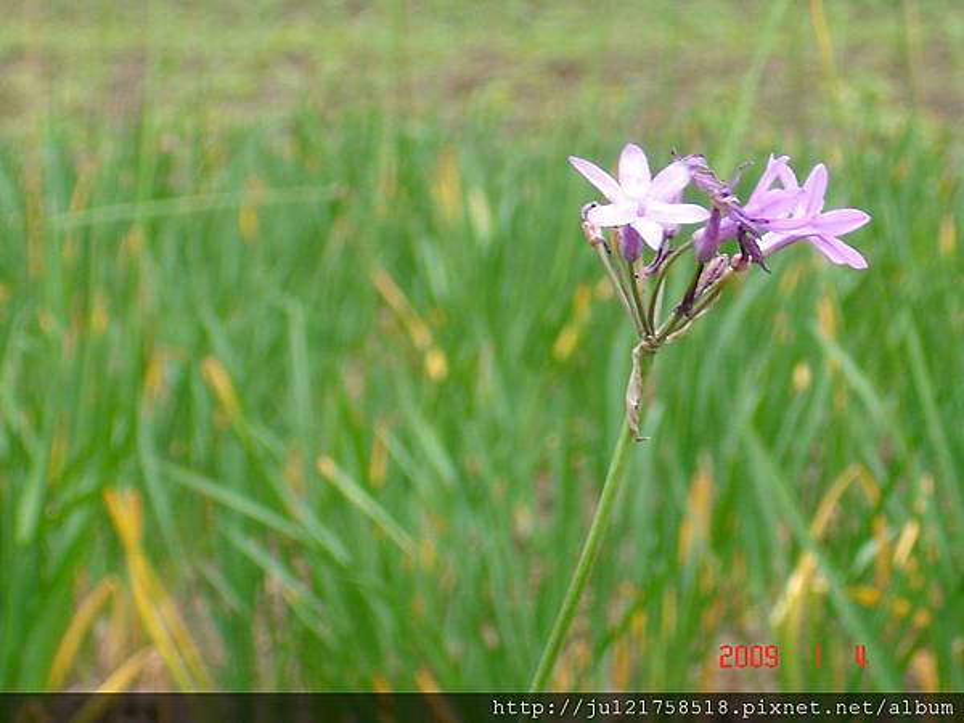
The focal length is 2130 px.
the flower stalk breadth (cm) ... 7
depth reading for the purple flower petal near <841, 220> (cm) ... 51
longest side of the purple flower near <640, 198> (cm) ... 4
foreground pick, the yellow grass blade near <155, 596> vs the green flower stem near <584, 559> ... green flower stem
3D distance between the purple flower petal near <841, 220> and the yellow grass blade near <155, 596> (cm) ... 50
